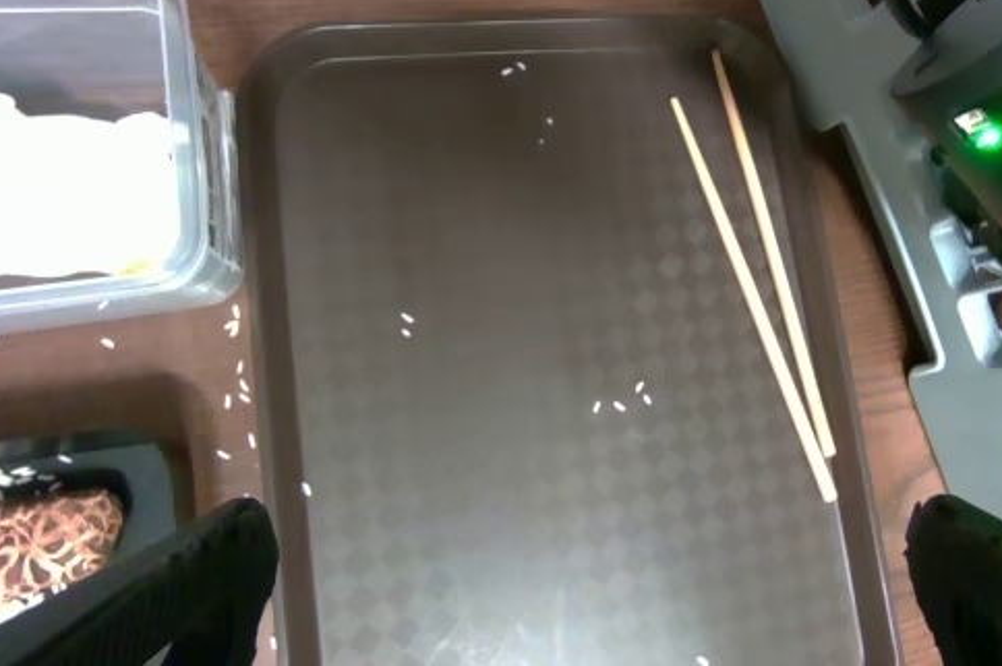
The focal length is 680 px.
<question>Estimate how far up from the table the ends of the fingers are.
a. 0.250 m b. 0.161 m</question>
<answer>a</answer>
